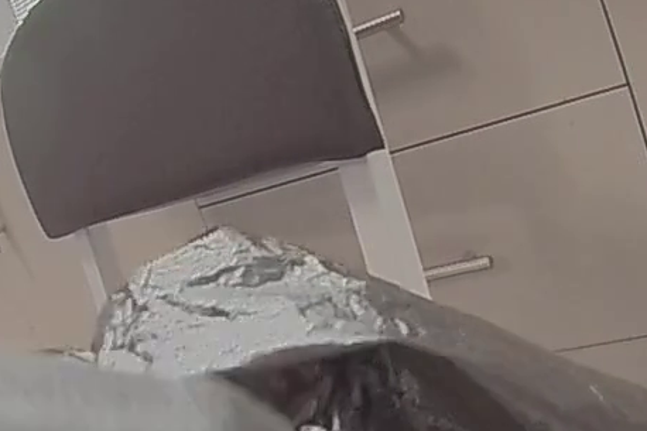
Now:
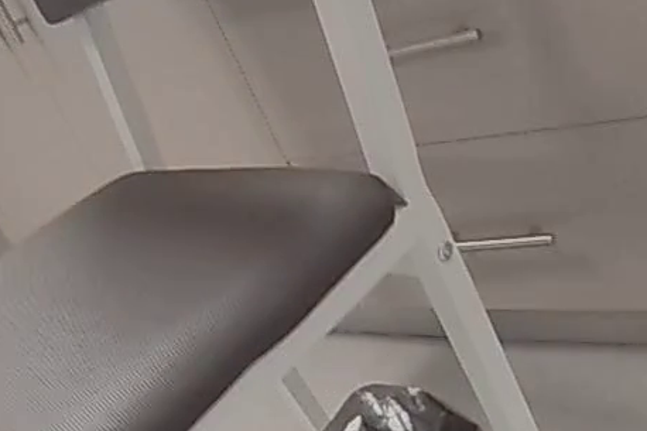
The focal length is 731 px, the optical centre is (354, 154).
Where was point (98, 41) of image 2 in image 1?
[97, 257]
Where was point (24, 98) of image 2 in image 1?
out of view
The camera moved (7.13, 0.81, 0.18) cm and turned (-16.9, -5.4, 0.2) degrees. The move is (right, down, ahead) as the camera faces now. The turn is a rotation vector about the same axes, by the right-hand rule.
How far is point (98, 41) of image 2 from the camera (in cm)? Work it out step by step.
Match in image 1: (97, 257)
Lens distortion: too large to triangulate
Estimated depth ≈ 66.5 cm
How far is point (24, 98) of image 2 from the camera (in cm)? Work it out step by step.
Match in image 1: out of view, so can't triangulate
Estimated depth ≈ 103.6 cm
